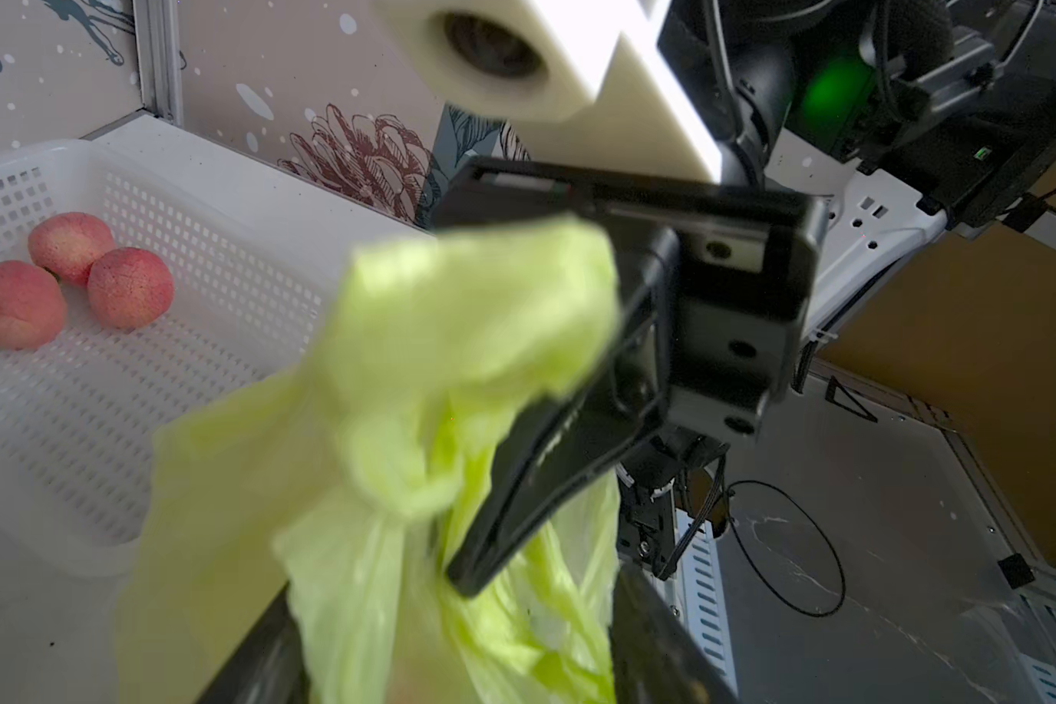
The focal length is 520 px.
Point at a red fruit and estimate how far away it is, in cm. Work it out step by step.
Location: (12, 302)
Opposite edges: (16, 261), (16, 348)
Apparent size = 348 − 261 = 87 px
Real size ≈ 6.6 cm
Distance from the camera = focal length × real size / apparent size = 520 × 6.6 / 87 = 39.4 cm
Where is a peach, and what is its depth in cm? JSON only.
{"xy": [69, 242], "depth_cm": 46.0}
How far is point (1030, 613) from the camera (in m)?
0.565
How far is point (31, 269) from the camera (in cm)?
42.4
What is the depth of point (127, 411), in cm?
43.1
